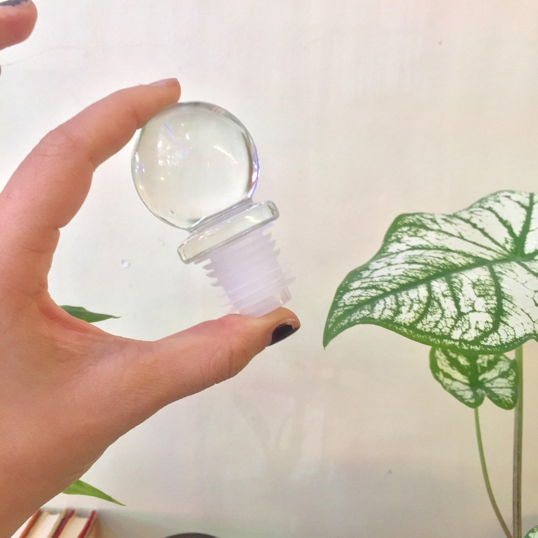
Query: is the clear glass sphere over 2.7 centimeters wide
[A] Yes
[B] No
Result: A
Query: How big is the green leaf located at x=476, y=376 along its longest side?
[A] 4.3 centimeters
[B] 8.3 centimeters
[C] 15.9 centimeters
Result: A
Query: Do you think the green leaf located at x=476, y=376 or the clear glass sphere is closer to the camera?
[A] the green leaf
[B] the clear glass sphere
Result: B
